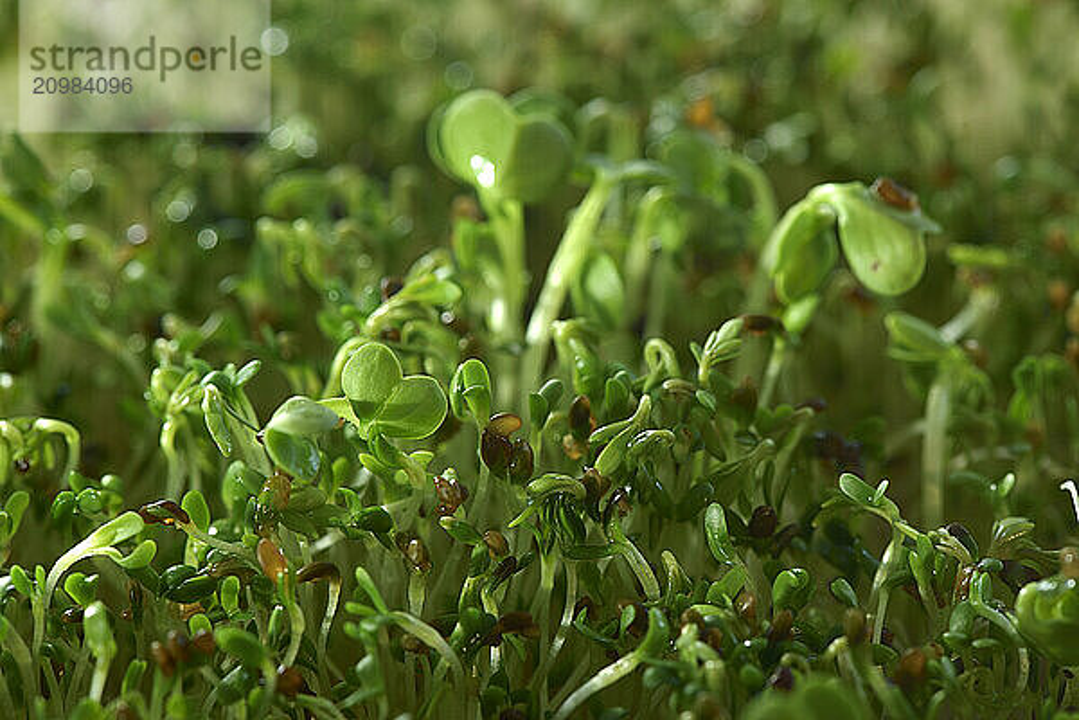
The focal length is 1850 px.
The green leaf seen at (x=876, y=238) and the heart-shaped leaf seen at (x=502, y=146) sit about 1.2 inches from each other.
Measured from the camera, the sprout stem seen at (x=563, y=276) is 6.2 inches away.
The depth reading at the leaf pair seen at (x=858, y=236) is 5.9 inches.
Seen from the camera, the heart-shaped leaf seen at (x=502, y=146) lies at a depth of 6.1 inches.
